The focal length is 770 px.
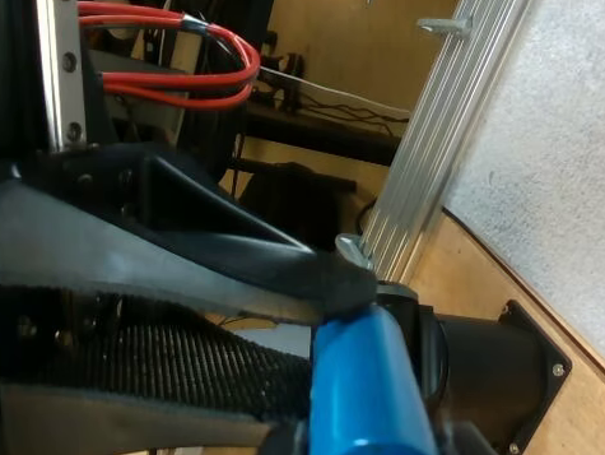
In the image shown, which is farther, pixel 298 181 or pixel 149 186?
pixel 298 181

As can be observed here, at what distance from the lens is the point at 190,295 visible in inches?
6.09

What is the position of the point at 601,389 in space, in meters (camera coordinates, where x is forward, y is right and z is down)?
(0.475, 0.187, 0.101)

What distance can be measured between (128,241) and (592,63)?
1.485 ft

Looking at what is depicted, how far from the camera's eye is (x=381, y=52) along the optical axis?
2193 millimetres

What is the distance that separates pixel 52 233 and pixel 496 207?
0.483 m

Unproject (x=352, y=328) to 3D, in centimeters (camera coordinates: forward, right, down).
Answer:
(13.6, 0.9, 1.8)

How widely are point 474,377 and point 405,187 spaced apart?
23.9 cm

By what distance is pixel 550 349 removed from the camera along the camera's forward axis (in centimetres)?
51.5

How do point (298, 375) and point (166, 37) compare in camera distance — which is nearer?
point (298, 375)

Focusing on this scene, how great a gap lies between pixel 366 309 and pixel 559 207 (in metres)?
0.410

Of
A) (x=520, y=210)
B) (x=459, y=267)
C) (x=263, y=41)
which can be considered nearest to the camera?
(x=520, y=210)

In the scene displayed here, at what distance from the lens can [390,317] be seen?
0.148 meters

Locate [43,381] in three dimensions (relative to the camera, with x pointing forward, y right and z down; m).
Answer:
(0.172, -0.056, 0.034)

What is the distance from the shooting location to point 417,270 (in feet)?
2.250

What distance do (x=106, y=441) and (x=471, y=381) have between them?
363mm

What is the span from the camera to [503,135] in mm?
604

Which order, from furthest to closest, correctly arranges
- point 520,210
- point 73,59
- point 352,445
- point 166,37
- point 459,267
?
point 166,37 > point 459,267 > point 520,210 > point 73,59 > point 352,445

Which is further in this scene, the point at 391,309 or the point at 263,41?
the point at 263,41

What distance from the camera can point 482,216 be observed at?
0.612 m

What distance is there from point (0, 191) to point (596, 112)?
1.465ft

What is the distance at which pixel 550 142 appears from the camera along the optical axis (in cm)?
55.3

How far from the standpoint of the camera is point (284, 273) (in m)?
0.158
